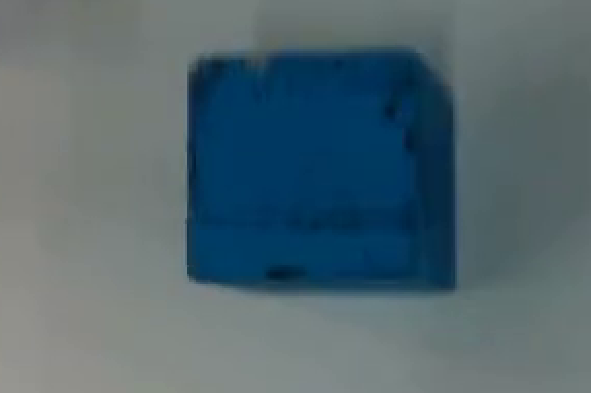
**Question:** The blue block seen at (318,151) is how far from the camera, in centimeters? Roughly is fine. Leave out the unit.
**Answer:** 26

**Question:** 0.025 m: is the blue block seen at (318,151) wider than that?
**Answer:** yes

